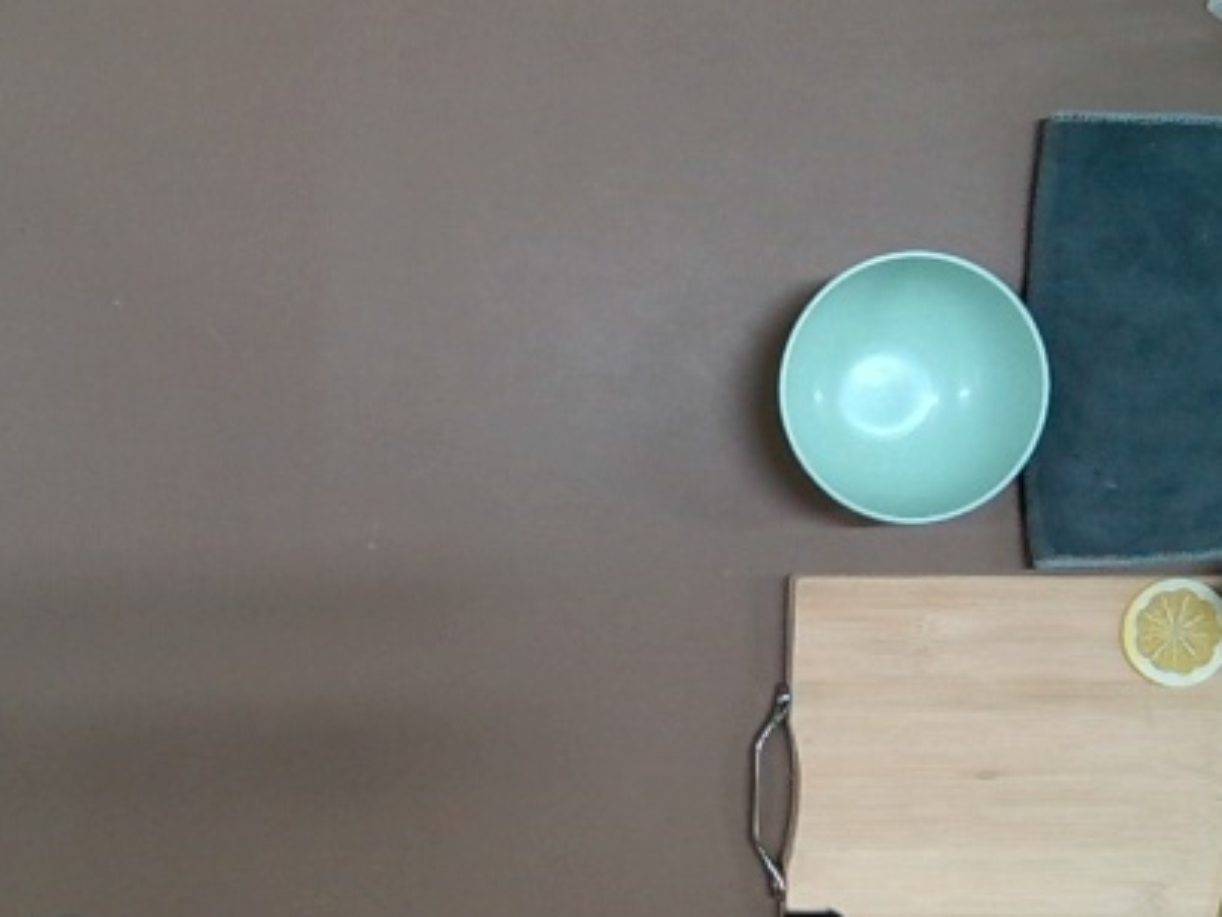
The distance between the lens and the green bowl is 61.3 cm.
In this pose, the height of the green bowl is 4.0 cm.
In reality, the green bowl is 12.9 cm wide.
